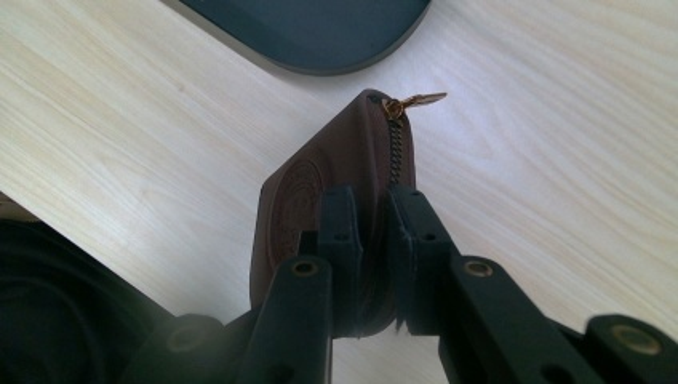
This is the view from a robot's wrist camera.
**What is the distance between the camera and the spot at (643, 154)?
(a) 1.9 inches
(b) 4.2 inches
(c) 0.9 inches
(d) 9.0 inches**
(d)

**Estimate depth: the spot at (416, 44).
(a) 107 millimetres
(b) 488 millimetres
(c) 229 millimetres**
(c)

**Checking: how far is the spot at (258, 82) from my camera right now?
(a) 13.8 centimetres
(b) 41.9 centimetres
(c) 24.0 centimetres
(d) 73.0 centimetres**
(c)

